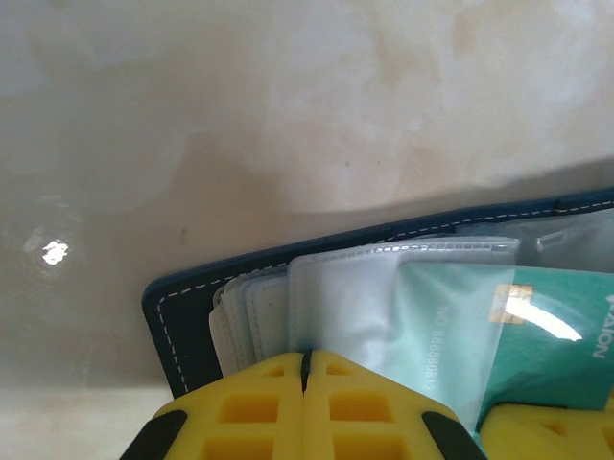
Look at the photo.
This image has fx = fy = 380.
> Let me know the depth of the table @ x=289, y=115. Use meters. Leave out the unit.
0.074
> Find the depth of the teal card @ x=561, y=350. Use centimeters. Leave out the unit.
9.0
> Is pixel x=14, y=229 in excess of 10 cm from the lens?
No.
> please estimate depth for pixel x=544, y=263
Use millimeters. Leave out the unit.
90
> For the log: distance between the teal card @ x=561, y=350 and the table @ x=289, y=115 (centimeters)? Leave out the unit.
8.4
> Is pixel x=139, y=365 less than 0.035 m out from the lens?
No.
